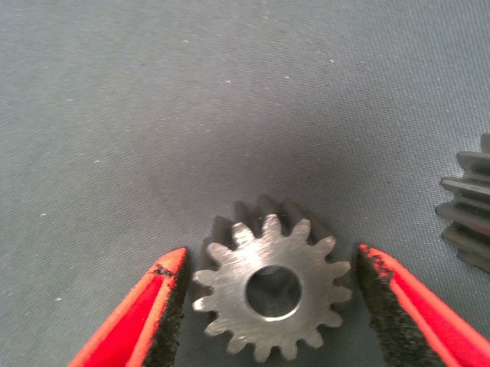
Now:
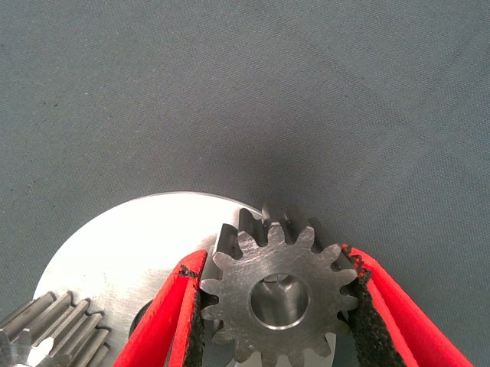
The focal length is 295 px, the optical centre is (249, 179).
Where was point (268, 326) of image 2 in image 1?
moved
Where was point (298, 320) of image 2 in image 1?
moved
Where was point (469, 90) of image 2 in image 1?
out of view
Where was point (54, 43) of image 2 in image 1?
out of view
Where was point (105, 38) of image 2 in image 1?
out of view
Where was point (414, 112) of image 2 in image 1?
out of view
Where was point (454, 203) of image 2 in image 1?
out of view
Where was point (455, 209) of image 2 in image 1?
out of view
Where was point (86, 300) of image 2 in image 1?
out of view
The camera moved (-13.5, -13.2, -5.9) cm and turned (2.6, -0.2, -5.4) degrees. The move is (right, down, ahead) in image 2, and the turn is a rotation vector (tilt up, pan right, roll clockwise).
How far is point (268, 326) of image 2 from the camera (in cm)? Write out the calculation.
Same point in image 1: it moved, so can't triangulate
Estimated depth ~ 7.6 cm
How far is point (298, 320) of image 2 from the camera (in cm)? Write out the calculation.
Same point in image 1: it moved, so can't triangulate
Estimated depth ~ 7.6 cm
